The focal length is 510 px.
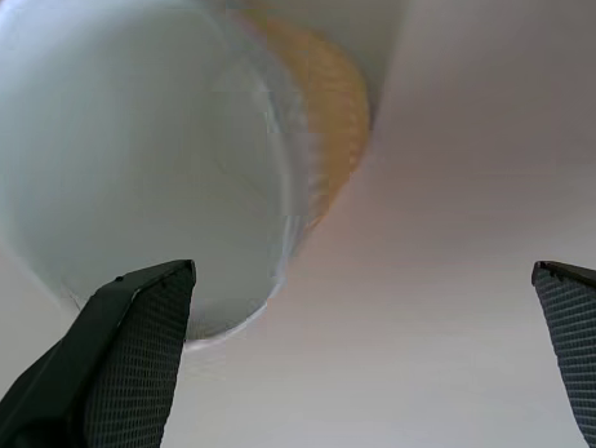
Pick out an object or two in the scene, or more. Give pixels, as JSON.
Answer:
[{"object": "cup", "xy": [129, 147]}]

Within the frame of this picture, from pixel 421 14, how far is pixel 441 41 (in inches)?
0.40

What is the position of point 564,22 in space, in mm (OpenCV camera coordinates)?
(72, -55, 136)

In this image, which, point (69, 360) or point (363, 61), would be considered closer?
point (69, 360)

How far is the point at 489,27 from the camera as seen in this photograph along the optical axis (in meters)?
0.14

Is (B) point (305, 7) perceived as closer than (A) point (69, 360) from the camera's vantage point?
No

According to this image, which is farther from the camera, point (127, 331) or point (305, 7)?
point (305, 7)

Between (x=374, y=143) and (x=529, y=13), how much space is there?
0.186ft

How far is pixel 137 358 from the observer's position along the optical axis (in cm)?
7.4

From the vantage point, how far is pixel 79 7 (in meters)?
0.11

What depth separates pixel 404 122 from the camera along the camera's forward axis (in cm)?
16.0

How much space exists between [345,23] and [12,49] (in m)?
0.09

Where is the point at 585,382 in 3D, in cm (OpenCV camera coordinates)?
(4.9, 2.7, 8.4)

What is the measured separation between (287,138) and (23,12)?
6.1 centimetres

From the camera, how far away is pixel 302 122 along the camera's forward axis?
0.10 m

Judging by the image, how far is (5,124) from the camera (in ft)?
0.37

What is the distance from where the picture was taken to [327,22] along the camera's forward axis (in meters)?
0.16

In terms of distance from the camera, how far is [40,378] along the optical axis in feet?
0.20
